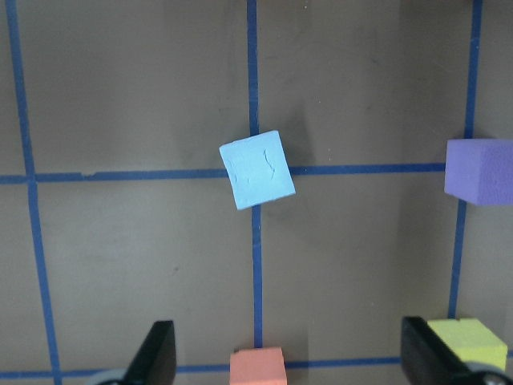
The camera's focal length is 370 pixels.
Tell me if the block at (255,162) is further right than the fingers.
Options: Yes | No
No

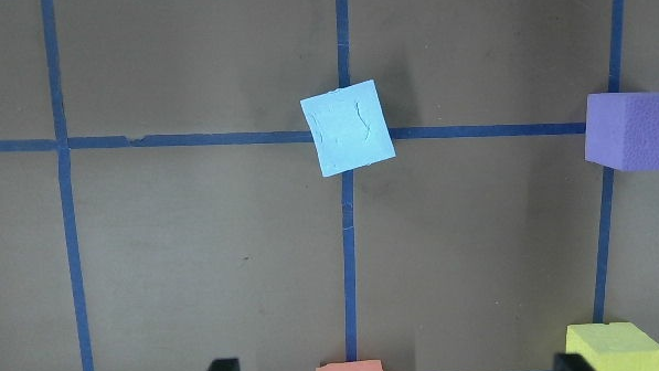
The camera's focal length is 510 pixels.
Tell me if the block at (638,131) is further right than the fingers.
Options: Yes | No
Yes

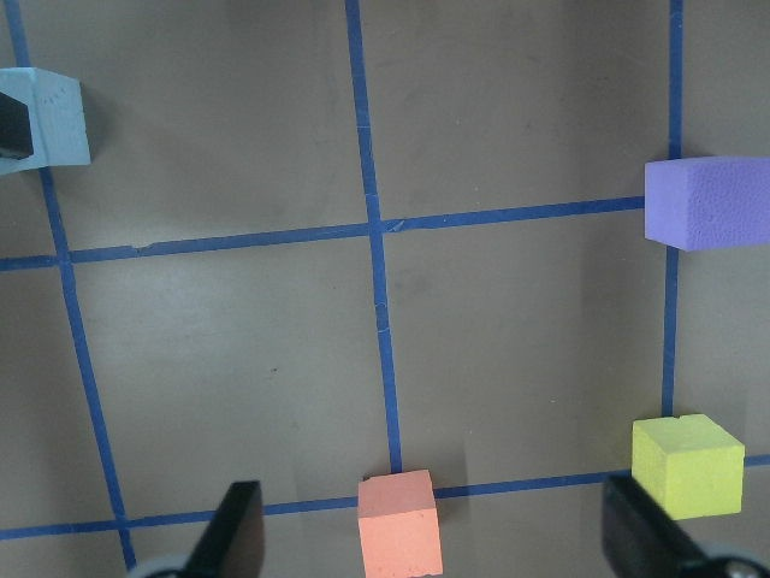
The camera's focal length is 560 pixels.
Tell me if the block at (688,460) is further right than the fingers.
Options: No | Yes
Yes

